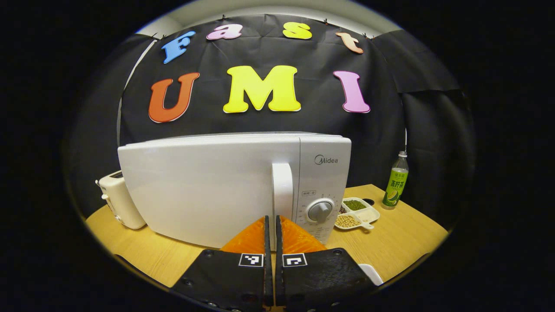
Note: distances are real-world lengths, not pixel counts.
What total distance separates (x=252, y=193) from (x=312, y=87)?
2.063 feet

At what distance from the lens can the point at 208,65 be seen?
19.00 inches

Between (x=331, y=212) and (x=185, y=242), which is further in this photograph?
(x=185, y=242)

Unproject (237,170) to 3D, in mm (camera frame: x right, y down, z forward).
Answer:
(-44, 17, 153)

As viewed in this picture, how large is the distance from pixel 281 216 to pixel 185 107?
2.130 feet

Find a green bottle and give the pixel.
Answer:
(396, 182)

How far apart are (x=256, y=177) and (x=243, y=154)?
0.033 meters

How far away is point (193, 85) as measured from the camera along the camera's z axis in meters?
0.489

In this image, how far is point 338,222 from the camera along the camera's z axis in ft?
0.928

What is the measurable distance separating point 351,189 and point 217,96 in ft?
2.406

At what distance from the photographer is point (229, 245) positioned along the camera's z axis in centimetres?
8.4

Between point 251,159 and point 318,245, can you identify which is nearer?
point 318,245

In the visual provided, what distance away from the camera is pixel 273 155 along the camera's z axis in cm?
15.4

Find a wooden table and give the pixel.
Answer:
[403, 242]

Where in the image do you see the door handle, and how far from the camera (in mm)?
(282,188), 131 mm

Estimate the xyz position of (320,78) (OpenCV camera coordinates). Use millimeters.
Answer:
(220, -453, 562)

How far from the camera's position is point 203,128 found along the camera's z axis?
0.534 m

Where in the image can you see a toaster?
(118, 199)

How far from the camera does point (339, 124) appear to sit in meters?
0.593

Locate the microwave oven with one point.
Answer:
(208,186)

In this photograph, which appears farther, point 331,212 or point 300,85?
point 300,85

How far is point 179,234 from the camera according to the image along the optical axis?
17.7cm
